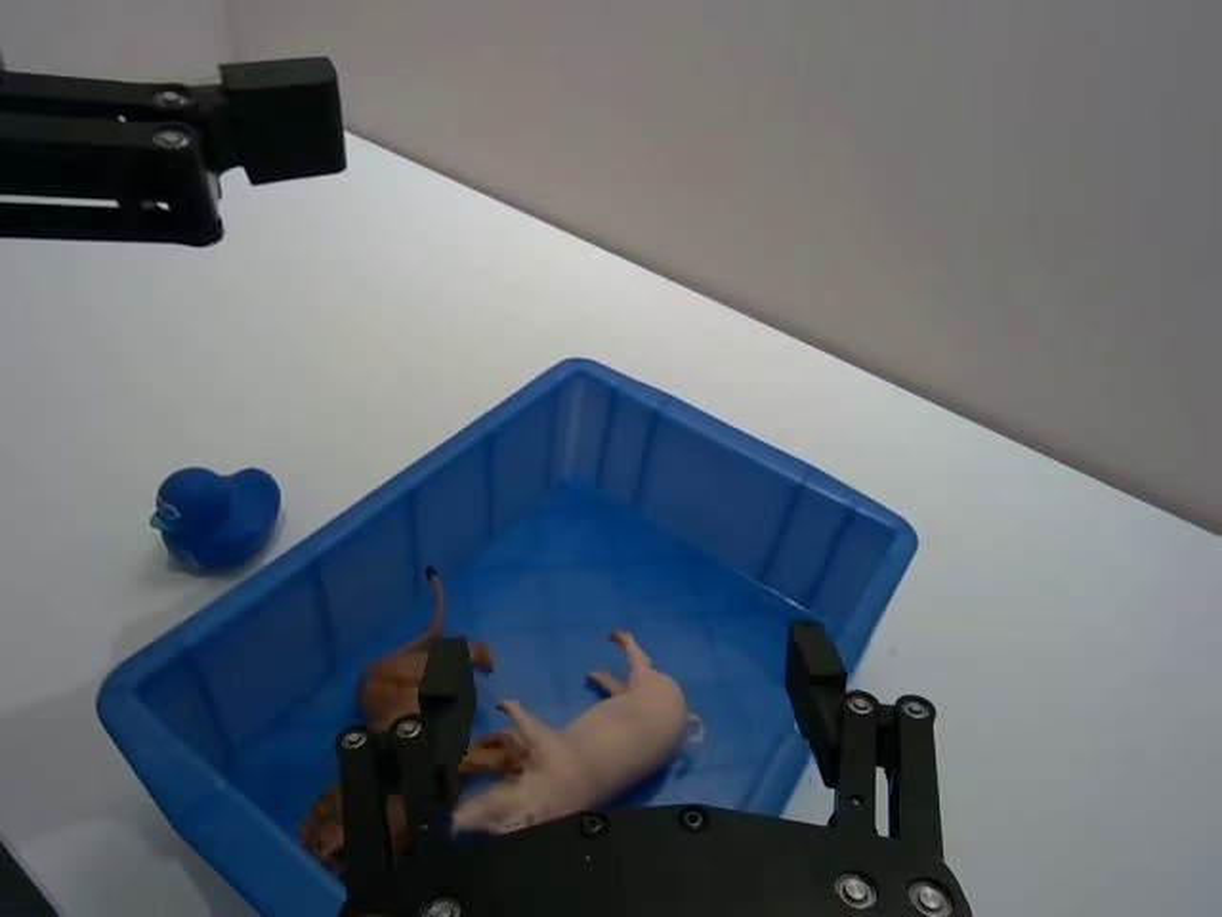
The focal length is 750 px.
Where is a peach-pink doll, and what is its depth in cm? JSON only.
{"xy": [606, 730], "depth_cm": 26.9}
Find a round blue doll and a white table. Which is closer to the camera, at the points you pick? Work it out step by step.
Round blue doll: at (218, 518), depth ≈ 31.5 cm
White table: at (382, 325), depth ≈ 48.8 cm
Comparison: 31.5 < 48.8
Closer to the camera: round blue doll
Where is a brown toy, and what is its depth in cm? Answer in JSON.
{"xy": [394, 684], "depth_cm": 27.2}
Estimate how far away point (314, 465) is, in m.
0.392
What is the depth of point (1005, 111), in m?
0.409
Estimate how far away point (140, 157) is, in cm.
11.6
